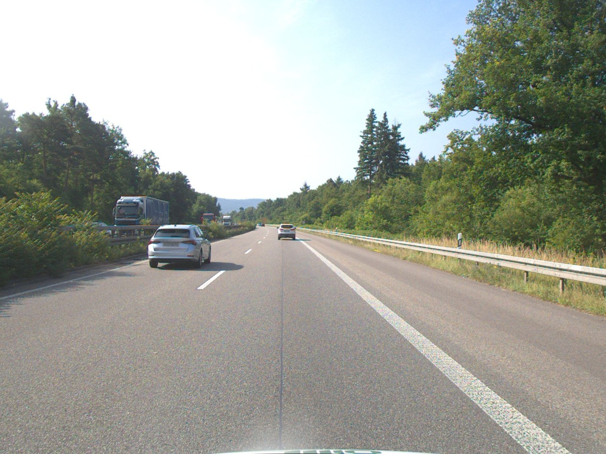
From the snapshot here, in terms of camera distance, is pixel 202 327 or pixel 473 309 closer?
pixel 202 327

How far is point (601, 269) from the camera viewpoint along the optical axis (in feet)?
39.1

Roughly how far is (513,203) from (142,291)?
40.1 metres

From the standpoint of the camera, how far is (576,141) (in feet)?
92.1

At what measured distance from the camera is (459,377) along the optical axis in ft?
21.2

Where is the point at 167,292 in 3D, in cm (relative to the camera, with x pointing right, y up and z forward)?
(-308, -142, 1396)

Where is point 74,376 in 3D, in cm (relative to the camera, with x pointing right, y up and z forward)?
(-231, -144, 617)

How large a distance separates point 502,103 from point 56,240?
74.2 ft

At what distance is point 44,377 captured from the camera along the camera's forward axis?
6125 millimetres

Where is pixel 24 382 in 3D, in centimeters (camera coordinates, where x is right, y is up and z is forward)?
(-271, -145, 595)

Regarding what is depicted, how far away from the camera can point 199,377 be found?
6.24 m

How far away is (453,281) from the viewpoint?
17.8m

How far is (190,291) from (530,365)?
28.5ft

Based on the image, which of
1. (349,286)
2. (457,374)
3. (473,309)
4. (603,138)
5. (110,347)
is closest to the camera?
(457,374)

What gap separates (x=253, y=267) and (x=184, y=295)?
9.25 metres

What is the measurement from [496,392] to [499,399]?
35cm

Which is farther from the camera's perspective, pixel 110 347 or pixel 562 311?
pixel 562 311

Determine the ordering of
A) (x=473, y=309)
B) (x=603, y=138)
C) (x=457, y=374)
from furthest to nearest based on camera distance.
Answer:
(x=603, y=138)
(x=473, y=309)
(x=457, y=374)

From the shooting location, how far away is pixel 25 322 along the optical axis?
30.7ft

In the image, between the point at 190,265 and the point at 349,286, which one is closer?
the point at 349,286

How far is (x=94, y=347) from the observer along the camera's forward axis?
300 inches

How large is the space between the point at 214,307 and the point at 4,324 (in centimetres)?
365

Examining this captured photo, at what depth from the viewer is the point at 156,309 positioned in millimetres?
11097
